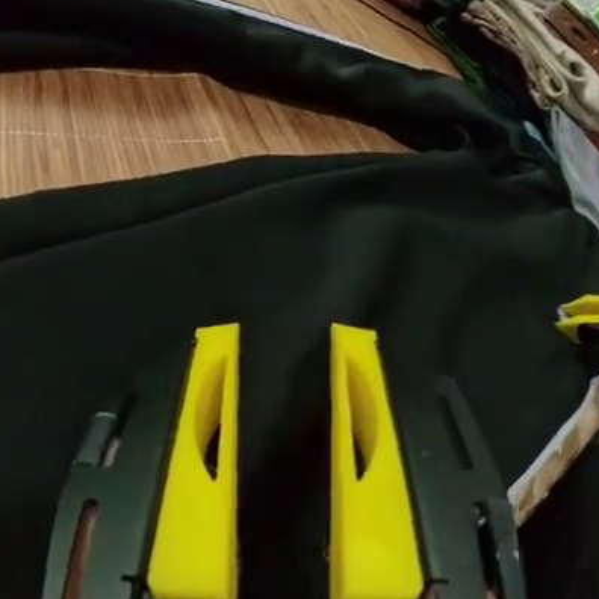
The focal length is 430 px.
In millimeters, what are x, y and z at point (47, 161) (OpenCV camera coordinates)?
(-126, -72, 189)

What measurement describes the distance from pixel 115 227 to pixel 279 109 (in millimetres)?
202

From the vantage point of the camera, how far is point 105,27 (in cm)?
23.1

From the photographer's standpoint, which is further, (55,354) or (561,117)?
(561,117)

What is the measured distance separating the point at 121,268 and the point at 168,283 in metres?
0.021

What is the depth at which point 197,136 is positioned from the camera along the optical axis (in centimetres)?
25.7

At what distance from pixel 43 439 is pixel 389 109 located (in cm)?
38.9

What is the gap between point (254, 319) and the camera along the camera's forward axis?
195mm

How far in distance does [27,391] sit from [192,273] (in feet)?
0.286

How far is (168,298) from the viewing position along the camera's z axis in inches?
6.91

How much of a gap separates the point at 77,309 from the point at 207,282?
6.0cm

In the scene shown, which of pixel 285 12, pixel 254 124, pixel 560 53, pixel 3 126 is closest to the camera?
pixel 3 126

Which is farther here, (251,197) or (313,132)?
(313,132)

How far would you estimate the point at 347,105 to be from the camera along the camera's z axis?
37.0 centimetres

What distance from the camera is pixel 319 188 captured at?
0.851 feet

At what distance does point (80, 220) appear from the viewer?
16.9cm

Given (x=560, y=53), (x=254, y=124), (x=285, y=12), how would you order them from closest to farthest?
(x=254, y=124)
(x=285, y=12)
(x=560, y=53)

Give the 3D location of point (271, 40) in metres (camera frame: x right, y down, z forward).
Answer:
(-0.021, -0.207, 0.308)

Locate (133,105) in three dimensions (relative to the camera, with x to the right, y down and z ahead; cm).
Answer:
(-10.1, -12.2, 24.1)

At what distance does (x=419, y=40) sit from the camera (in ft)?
2.679

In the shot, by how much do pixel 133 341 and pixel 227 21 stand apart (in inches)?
10.05

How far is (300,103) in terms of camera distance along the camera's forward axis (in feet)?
1.147
